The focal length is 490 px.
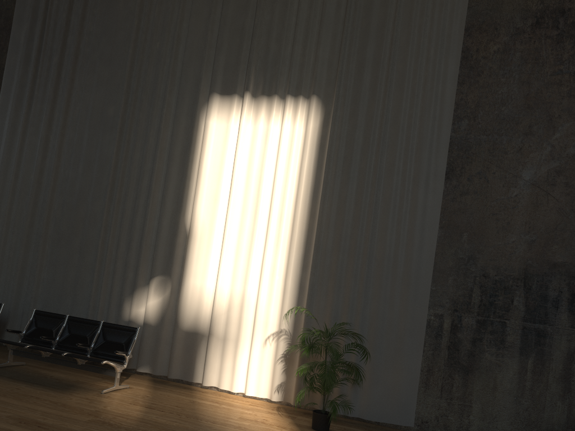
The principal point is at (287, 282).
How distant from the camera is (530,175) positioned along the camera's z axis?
633cm

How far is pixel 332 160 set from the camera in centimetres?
696

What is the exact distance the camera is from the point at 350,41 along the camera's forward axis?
6995 millimetres

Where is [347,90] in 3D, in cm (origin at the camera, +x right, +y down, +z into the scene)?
(84, -270, 693)

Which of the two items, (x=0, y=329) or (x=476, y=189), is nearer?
(x=476, y=189)

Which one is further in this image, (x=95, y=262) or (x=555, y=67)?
(x=95, y=262)

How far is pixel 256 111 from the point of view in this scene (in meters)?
7.33

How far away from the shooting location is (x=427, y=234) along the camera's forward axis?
6509 mm

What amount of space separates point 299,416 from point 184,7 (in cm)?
651

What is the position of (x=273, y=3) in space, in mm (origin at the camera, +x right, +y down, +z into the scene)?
(-205, -4162, 7354)

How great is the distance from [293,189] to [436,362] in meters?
3.10

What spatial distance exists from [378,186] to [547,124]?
224 centimetres

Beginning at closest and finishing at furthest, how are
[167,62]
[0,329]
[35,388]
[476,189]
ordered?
[35,388]
[476,189]
[167,62]
[0,329]

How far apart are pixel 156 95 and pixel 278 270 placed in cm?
347

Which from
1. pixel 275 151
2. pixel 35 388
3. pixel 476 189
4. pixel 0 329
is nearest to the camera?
pixel 35 388

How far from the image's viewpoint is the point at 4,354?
779cm

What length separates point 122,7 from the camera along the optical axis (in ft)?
26.7

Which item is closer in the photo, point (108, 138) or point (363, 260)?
point (363, 260)

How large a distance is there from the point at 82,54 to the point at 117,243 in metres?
3.33

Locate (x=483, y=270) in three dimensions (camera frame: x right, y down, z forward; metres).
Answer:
(2.55, -0.15, 6.41)

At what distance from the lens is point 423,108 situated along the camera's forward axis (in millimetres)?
6618

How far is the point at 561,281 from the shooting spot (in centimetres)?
615

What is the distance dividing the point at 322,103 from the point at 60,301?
5.20m
